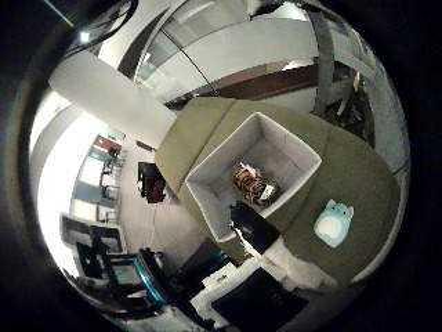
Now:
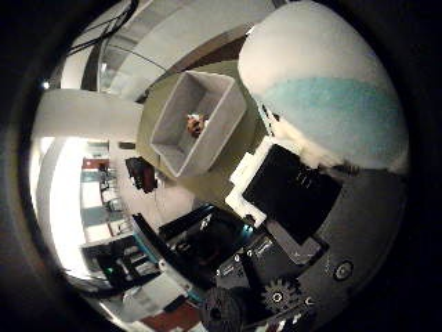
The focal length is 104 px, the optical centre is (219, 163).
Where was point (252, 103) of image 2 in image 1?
hidden
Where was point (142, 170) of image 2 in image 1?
[153, 181]
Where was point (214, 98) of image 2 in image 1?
[269, 151]
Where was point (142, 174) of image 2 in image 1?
[152, 185]
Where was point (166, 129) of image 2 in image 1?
[209, 169]
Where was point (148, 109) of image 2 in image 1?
[182, 124]
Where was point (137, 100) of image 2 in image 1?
[167, 104]
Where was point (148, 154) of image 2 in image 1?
[169, 172]
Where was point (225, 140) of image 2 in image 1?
hidden
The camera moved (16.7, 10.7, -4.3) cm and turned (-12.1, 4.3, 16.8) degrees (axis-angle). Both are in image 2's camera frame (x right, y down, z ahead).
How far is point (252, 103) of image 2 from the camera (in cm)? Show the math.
In image 1: hidden, so can't triangulate
Depth by eye ≈ 37.2 cm
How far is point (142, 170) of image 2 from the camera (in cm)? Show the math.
In image 1: (153, 181)
Lens distortion: too large to triangulate
Depth by eye ≈ 104.4 cm
